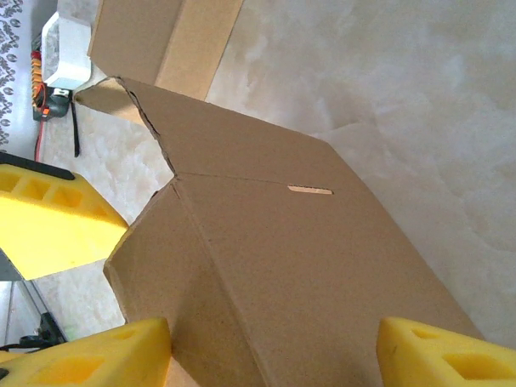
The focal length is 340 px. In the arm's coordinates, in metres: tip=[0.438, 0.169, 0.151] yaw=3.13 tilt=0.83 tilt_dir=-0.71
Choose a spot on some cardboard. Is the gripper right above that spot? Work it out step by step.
Cardboard: at (273, 263)
Where the gripper would land: (274, 334)
Error right in the image ≈ -0.005 m
Error up in the image ≈ 0.019 m
Image right, in the arm's axes = (cos(yaw), sin(yaw)) = (cos(3.13), sin(3.13)) = (-1.000, 0.012)
Image up, in the arm's axes = (-sin(yaw), cos(yaw)) = (-0.012, -1.000)
Move = error right × image right + error up × image up = -0.005 × (-1.000, 0.012) + 0.019 × (-0.012, -1.000) = (0.005, -0.019) m
Target = tip + move = (0.438, 0.169) + (0.005, -0.019) = (0.443, 0.150) m
Length of the move = √(0.005² + (-0.019)²) = 0.01965 m
Lined up (within 0.02 m)? 0.01965 < 0.02, so yes
